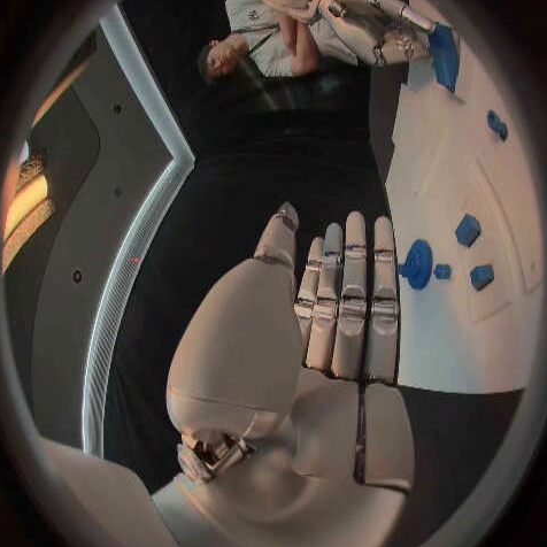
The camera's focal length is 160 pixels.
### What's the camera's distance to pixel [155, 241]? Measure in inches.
42

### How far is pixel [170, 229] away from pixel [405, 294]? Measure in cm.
137

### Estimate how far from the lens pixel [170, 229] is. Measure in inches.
41

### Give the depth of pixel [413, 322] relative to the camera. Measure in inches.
7

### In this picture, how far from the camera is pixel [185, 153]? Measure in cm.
122

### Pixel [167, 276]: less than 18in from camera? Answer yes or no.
no

